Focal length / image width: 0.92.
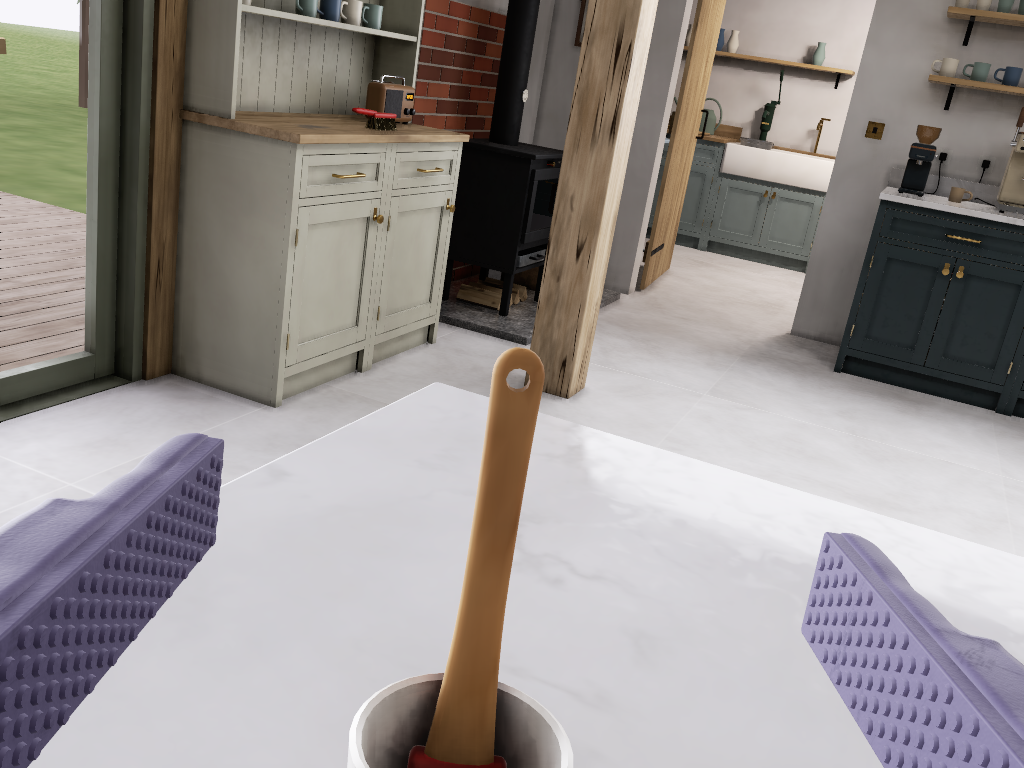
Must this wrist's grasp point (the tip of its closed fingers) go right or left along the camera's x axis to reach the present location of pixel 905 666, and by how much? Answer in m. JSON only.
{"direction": "right", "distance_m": 0.064}

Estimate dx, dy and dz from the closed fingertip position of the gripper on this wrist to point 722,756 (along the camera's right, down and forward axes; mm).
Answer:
(102, 150, 261)

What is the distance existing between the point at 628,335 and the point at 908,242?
1424 millimetres

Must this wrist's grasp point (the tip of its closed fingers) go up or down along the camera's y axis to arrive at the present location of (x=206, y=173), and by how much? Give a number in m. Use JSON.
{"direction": "up", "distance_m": 0.726}

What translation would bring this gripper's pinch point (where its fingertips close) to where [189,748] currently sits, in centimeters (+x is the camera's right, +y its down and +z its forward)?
(-14.2, 12.6, 21.0)

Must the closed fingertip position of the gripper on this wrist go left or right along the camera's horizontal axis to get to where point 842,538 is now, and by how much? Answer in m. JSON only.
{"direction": "right", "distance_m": 0.068}

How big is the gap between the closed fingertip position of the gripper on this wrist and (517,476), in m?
0.123

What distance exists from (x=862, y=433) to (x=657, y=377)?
2.957ft

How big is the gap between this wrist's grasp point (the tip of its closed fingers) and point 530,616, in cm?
36.8

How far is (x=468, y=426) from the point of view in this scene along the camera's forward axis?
32.71 inches

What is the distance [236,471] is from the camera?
274.5 cm

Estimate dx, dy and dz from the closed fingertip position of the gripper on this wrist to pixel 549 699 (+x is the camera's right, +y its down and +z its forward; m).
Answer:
(0.018, 0.129, 0.282)

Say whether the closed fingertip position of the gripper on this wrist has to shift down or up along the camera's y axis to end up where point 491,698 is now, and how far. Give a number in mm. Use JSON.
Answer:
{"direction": "down", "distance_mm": 80}

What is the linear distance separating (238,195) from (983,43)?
3.868 metres

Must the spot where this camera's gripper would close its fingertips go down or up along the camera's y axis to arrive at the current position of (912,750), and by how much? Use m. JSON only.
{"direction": "down", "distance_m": 0.026}

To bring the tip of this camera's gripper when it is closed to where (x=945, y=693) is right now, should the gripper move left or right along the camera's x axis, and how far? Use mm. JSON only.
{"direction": "right", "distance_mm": 64}

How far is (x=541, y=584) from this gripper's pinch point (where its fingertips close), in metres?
0.401

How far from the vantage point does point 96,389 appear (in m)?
3.144

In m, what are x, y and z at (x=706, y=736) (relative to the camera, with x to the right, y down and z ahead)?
(0.098, 0.178, 0.479)

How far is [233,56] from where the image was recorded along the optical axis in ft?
9.796
